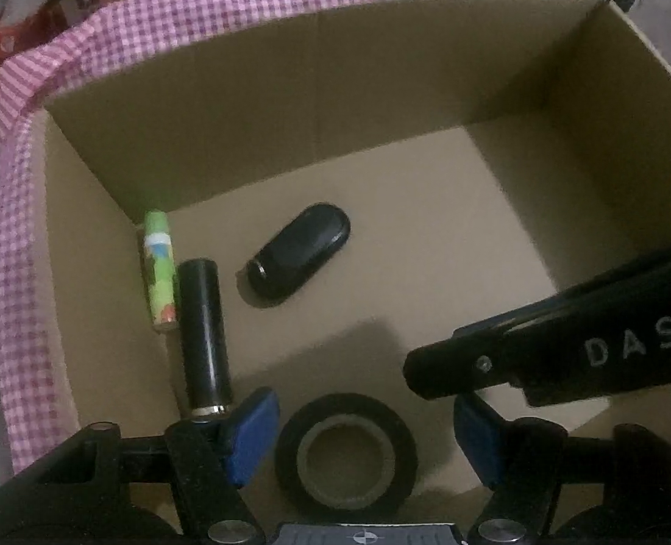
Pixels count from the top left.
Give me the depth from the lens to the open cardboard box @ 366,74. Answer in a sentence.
The open cardboard box @ 366,74 appears at a camera distance of 21.5 centimeters.
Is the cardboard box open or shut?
The cardboard box is open at the top.
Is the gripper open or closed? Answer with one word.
Open
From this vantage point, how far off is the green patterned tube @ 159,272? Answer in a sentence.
In camera coordinates, the green patterned tube @ 159,272 has a depth of 22.2 centimeters.
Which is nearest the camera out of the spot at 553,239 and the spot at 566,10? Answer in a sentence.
The nearer to the camera, of the spot at 553,239 and the spot at 566,10, is the spot at 566,10.
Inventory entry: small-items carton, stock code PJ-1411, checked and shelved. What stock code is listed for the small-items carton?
The stock code listed is PJ-1411.
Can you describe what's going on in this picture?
A gripper with blue pads is held over a cardboard box with a few small items in it: a green patterned tube, a black cylinder, a rounded black object and a black ring that looks like a roll of tape. Pink-and-white checked cloth shows around the outside of the box, and a black arm with white lettering reaches in from the right.
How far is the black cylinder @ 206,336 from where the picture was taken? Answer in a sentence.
The camera sees the black cylinder @ 206,336 at a depth of 21.0 centimeters.
